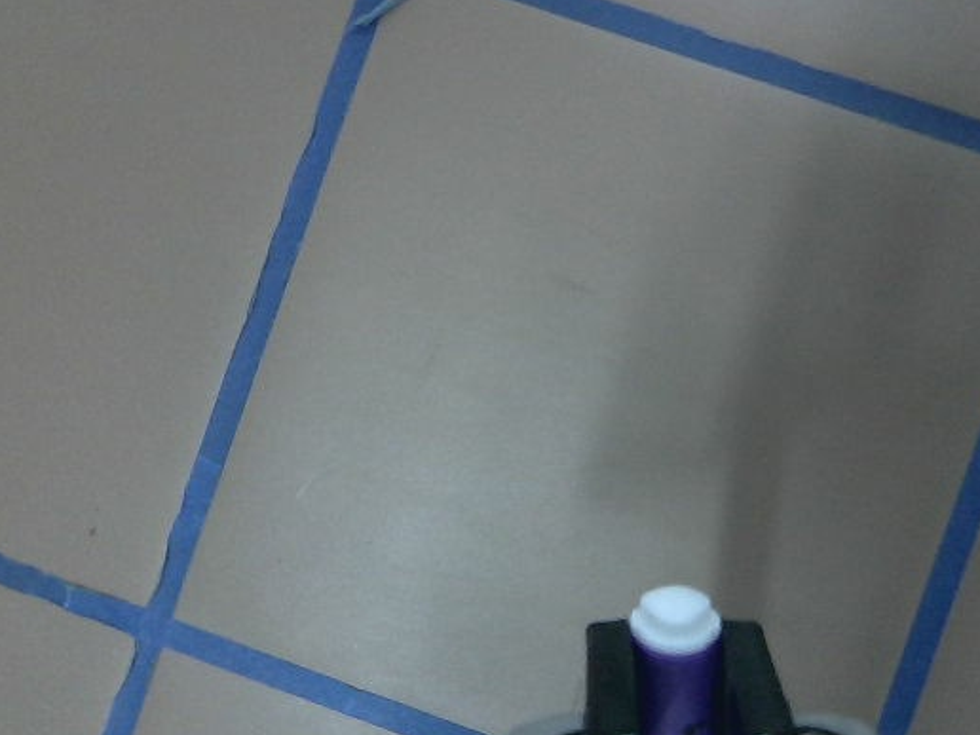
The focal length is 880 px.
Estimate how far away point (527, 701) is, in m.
0.290
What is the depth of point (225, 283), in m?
0.294
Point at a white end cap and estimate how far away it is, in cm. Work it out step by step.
Pixel: (673, 620)
Endpoints: (629, 620), (720, 620)
Size in pixels = 720 - 629 = 91 px
Physical size ≈ 1.6 cm
Distance = focal length · physical size / size in pixels = 880 · 1.6 / 91 = 15.5 cm
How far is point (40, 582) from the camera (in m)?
0.298
